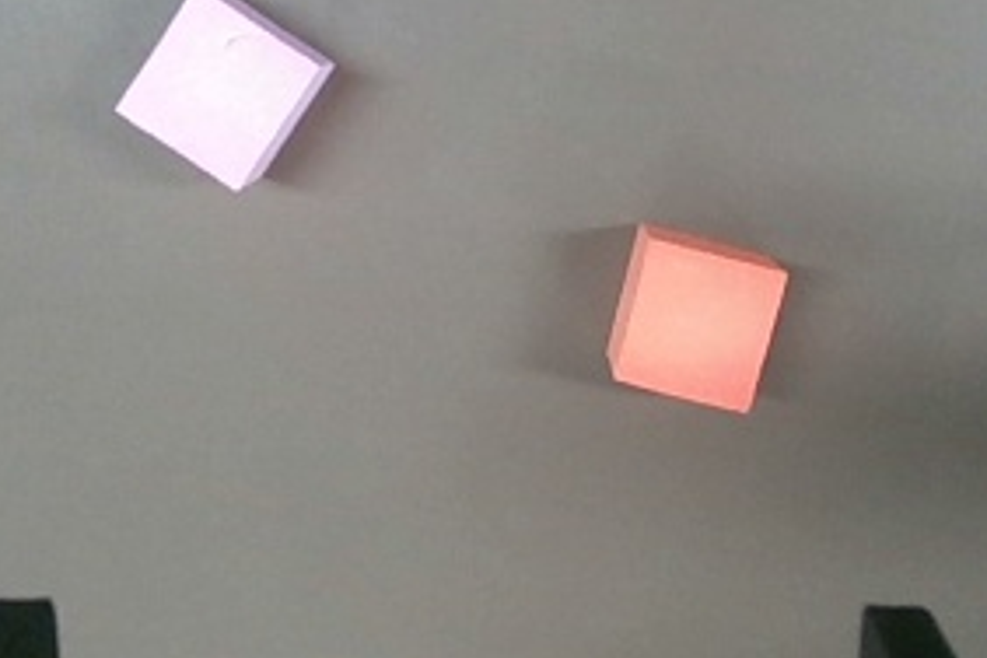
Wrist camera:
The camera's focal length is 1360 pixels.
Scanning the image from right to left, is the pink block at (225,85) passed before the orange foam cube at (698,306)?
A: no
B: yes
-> A: no
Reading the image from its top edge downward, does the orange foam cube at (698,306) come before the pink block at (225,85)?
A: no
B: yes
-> A: no
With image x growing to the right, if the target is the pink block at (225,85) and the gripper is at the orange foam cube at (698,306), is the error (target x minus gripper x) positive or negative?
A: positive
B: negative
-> B: negative
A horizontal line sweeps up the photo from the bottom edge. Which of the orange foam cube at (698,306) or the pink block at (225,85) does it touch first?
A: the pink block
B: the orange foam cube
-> B: the orange foam cube
